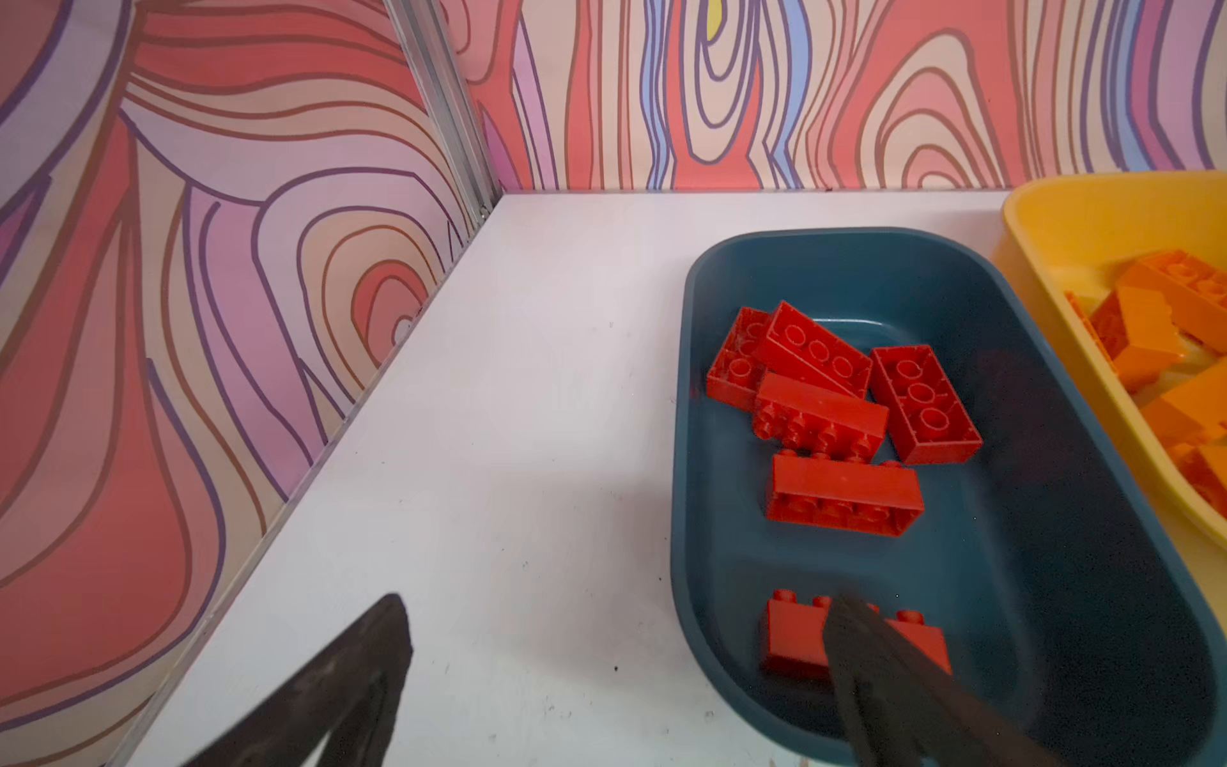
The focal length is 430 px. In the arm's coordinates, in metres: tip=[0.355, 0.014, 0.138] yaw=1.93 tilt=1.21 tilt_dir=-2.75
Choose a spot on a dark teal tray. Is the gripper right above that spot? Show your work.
Dark teal tray: pixel (1037, 563)
Going straight down, the gripper lands at: (646, 712)
Gap right in the image ≈ 0.171 m
Gap up in the image ≈ 0.040 m
Image right, in the arm's axes = (cos(yaw), sin(yaw)) = (cos(1.93), sin(1.93)) = (-0.352, 0.936)
Image up, in the arm's axes = (-sin(yaw), cos(yaw)) = (-0.936, -0.352)
Move = gap right * image right + gap up * image up = 0.171 * (-0.352, 0.936) + 0.040 * (-0.936, -0.352) = (-0.098, 0.146) m
Target = tip + move = (0.355, 0.014) + (-0.098, 0.146) = (0.257, 0.160) m
Distance to move = sqrt((-0.098)^2 + 0.146^2) = 0.176 m
Lined up (within 0.02 m)? 0.176 >= 0.02, so no
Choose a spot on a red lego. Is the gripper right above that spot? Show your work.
Red lego: pixel (935, 435)
Going straight down, the gripper lands at: (646, 712)
Gap right in the image ≈ 0.159 m
Gap up in the image ≈ 0.102 m
Image right, in the arm's axes = (cos(yaw), sin(yaw)) = (cos(1.93), sin(1.93)) = (-0.352, 0.936)
Image up, in the arm's axes = (-sin(yaw), cos(yaw)) = (-0.936, -0.352)
Move = gap right * image right + gap up * image up = 0.159 * (-0.352, 0.936) + 0.102 * (-0.936, -0.352) = (-0.151, 0.113) m
Target = tip + move = (0.355, 0.014) + (-0.151, 0.113) = (0.204, 0.127) m
Distance to move = sqrt((-0.151)^2 + 0.113^2) = 0.189 m
Lined up (within 0.02 m)? 0.189 >= 0.02, so no
